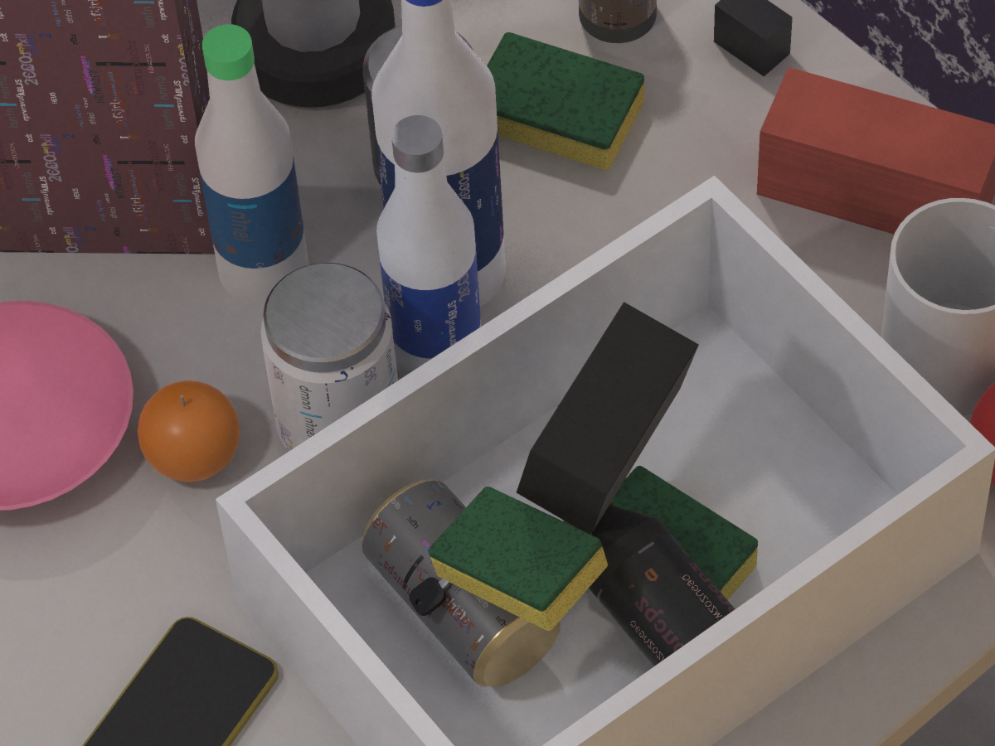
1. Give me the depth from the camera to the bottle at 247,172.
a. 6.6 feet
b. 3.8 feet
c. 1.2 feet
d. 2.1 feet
a.
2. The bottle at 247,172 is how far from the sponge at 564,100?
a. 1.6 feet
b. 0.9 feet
b.
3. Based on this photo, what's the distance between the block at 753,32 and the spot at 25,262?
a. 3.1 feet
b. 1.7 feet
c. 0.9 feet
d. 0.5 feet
b.
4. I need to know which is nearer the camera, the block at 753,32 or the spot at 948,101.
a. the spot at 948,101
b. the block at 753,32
b.
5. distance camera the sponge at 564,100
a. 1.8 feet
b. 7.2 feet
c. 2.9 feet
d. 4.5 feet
b.
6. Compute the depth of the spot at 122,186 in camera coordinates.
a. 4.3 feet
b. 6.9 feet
b.
